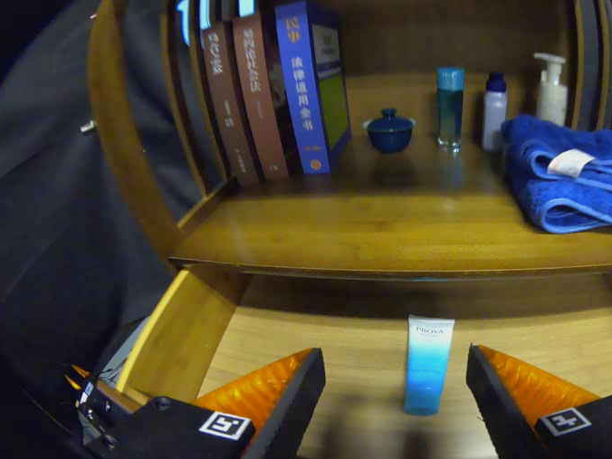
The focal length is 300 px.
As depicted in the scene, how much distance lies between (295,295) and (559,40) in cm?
62.4

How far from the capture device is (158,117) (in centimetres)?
100.3

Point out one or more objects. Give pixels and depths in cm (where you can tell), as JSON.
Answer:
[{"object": "blue-and-white tube", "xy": [428, 365]}, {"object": "bench", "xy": [389, 238], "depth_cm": 23.5}, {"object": "open wooden drawer", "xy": [190, 333], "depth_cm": 27.7}, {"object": "small dark-blue lidded bowl", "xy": [389, 130], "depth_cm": 34.7}, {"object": "white pump bottle", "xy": [551, 89], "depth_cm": 25.3}, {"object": "tall teal bottle", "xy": [450, 107], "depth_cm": 33.5}]

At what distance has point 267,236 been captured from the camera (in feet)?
0.912

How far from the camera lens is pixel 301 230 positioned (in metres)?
0.274

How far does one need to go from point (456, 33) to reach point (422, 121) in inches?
7.65

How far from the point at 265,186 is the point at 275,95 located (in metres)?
0.128

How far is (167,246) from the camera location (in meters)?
0.278

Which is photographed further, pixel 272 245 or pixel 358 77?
pixel 358 77

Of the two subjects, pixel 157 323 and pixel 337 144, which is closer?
pixel 157 323

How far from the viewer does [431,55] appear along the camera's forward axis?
37.6cm

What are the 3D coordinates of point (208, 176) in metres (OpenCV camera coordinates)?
(-0.125, -0.074, 0.355)

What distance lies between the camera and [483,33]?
0.315 m

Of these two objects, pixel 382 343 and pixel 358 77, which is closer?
pixel 382 343

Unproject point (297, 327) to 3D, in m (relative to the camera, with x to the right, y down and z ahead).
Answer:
(-0.015, 0.124, 0.320)

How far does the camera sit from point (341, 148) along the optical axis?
0.410 metres

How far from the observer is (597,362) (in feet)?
0.508

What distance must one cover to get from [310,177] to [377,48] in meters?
0.288
